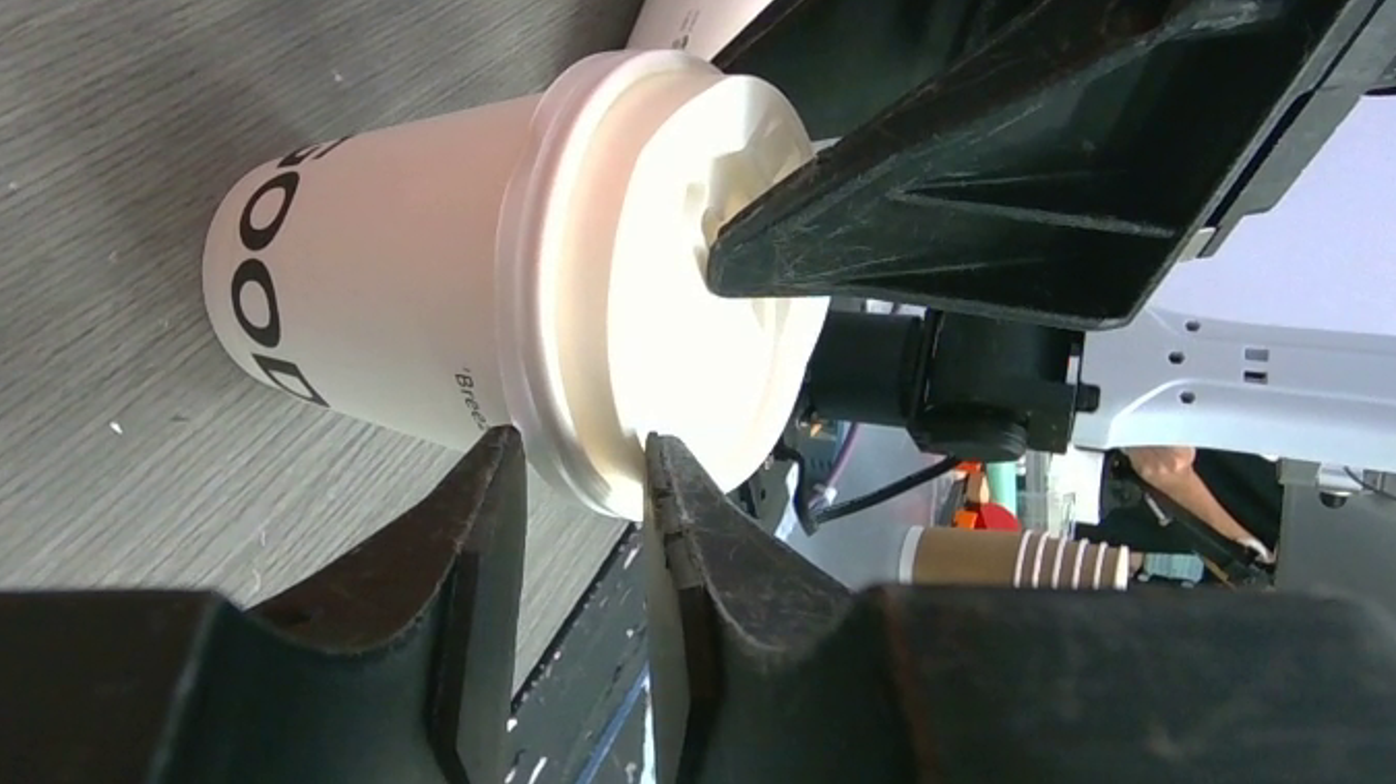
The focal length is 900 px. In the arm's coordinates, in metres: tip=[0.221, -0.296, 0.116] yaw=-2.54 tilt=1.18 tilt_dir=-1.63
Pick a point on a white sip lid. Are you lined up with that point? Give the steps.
White sip lid: at (638, 356)
Spot straight below the gripper: (412, 431)
Offset right in the picture ≈ 0.004 m
Offset up in the picture ≈ 0.016 m
Picture right, in the arm's axes = (cos(yaw), sin(yaw)) = (cos(-2.54), sin(-2.54)) = (-0.824, -0.566)
Picture up, in the arm's axes = (-sin(yaw), cos(yaw)) = (0.566, -0.824)
Move = offset right × picture right + offset up × picture up = 0.004 × (-0.824, -0.566) + 0.016 × (0.566, -0.824) = (0.006, -0.015) m
Goal = tip + move = (0.221, -0.296) + (0.006, -0.015) = (0.227, -0.311) m
Length of the move = √(0.006² + (-0.015)²) = 0.016 m
Lined up (within 0.02 m)? 0.016 < 0.02, so yes
